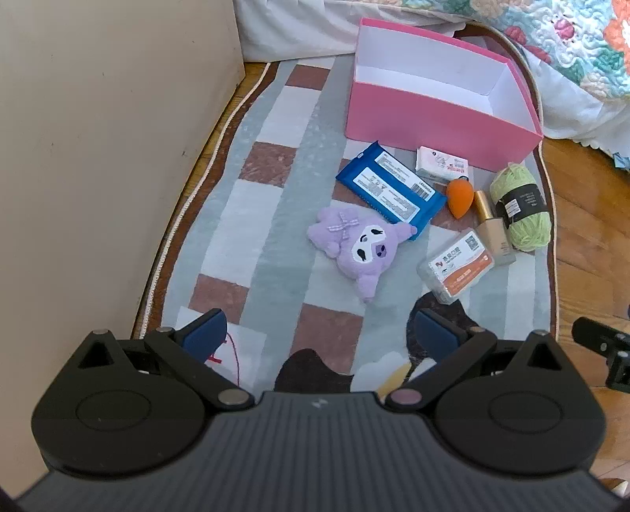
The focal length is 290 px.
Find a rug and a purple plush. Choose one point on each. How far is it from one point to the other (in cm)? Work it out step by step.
Rug: pixel (239, 253), depth ≈ 34.3 cm
Purple plush: pixel (364, 246), depth ≈ 31.4 cm
Gap in the image plane ≈ 14.4 cm
Depth gap = 34.3 - 31.4 = 2.9 cm
Distance = √(gap in the image plane² + depth gap²) = √(14.4² + 2.9²) = 14.7 cm
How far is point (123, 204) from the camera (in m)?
0.252
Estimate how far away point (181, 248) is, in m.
0.343
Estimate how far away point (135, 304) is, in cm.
30.1
